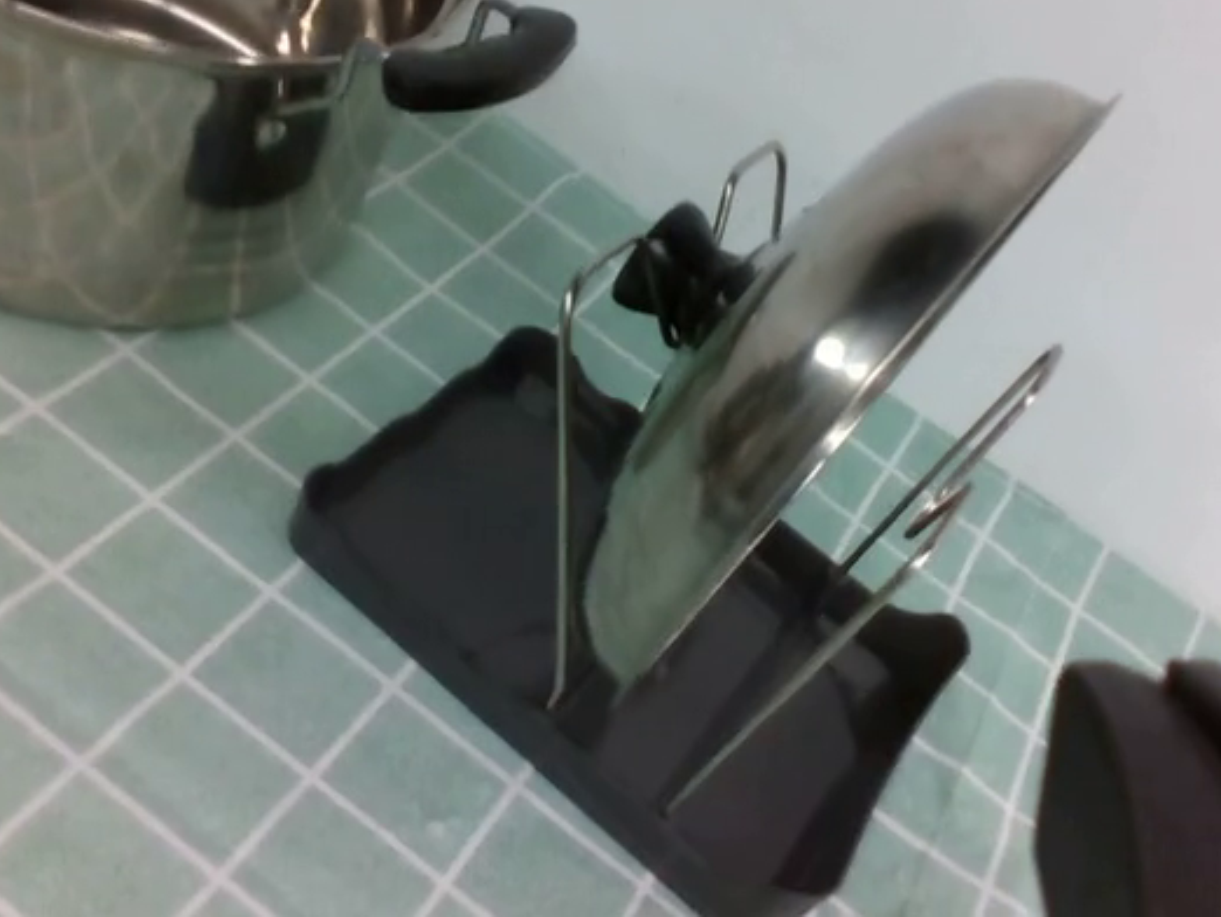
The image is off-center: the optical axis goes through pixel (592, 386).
Along the camera axes (x right, y down, z forward), how far is the lid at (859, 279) from the camera in each direction? Give signed values in inches.

(2.4, -0.9, 12.6)

